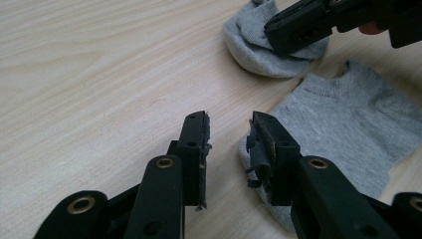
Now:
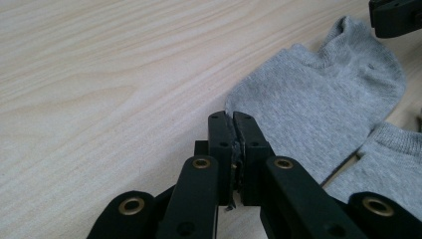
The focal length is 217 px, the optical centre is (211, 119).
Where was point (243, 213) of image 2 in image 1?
hidden
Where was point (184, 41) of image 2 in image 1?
[148, 17]
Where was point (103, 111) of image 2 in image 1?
[73, 70]
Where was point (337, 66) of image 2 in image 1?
hidden
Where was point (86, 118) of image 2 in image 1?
[58, 76]
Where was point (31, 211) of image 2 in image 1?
[9, 144]
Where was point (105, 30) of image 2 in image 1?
[77, 9]
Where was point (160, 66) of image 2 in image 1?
[125, 36]
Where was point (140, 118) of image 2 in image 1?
[106, 75]
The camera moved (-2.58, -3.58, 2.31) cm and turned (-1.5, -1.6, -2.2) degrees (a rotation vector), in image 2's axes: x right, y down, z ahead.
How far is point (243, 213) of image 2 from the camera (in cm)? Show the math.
In image 1: hidden, so can't triangulate
Estimated depth: about 10.6 cm
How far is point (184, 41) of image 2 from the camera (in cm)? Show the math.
In image 1: (148, 17)
Lens distortion: small
Without the rotation = (148, 17) rotated by (1.5, 1.6, 2.2) degrees = (158, 9)
Parallax in y = 9 - 41 = -32 px
Pixels from centre = 9 - 119 = -110 px
Depth = (focal length * move down - pixels from centre * move ahead) / parallax = (217 * (-3.58) - (-110) * 2.31) / (-32) = (-776.86 - (-254.1)) / (-32) = -522.76 / (-32) = 16.3 cm
